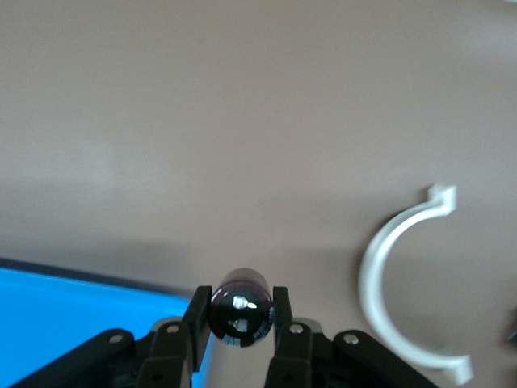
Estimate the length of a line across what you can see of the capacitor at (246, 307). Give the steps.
True size ≈ 2.8 cm
Opposite edges: (210, 307), (272, 307)
Apparent size = 272 - 210 = 62 px
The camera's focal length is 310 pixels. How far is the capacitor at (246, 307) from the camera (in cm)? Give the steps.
Distance from the camera = focal length · true size / apparent size = 310 · 2.8 / 62 = 14.0 cm
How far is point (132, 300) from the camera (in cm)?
29.3
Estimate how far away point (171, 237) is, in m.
0.32
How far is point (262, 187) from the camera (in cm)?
32.2
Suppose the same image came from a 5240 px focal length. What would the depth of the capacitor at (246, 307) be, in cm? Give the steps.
Distance from the camera = focal length · true size / apparent size = 5240 · 2.8 / 62 = 236.6 cm
